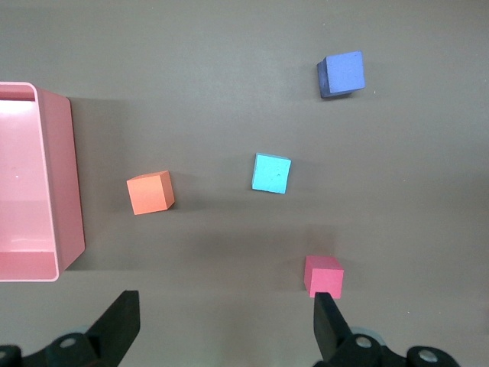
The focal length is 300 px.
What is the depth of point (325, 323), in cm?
12.7
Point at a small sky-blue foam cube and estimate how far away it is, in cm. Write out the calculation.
Location: (270, 175)
Endpoints: (268, 191), (274, 155)
Span in the image = sqrt((274 - 268)**2 + (191 - 155)**2) = 36 px
Actual span ~ 6.3 cm
Distance = focal length * actual span / span in the image = 300 * 6.3 / 36 = 52.5 cm
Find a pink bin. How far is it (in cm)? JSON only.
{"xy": [41, 227], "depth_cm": 58.3}
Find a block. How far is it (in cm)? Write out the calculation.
Location: (150, 190)
Endpoints: (130, 197), (172, 188)
Span in the image = sqrt((172 - 130)**2 + (197 - 188)**2) = 43 px
Actual span ~ 7.5 cm
Distance = focal length * actual span / span in the image = 300 * 7.5 / 43 = 52.3 cm
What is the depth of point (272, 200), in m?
0.578
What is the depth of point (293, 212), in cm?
58.2
